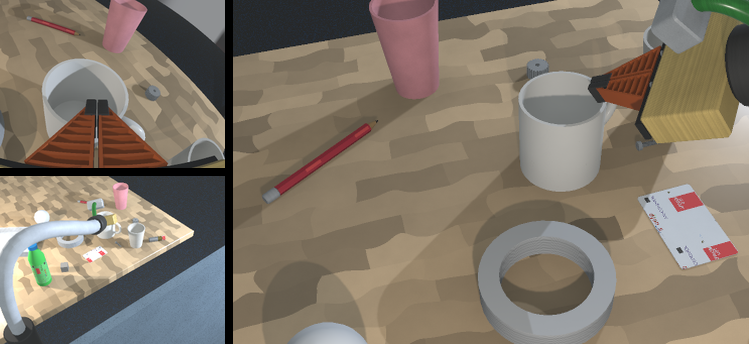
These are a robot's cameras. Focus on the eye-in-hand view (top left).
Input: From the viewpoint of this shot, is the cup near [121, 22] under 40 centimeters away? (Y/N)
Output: Y
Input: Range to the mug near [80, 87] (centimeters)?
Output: ~19.1 centimeters
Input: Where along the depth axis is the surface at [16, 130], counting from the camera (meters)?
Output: ~0.159 meters
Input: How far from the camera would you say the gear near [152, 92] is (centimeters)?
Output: ~25.7 centimeters
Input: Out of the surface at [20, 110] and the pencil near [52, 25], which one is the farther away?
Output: the pencil near [52, 25]
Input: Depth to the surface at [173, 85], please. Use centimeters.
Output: ~31.4 centimeters
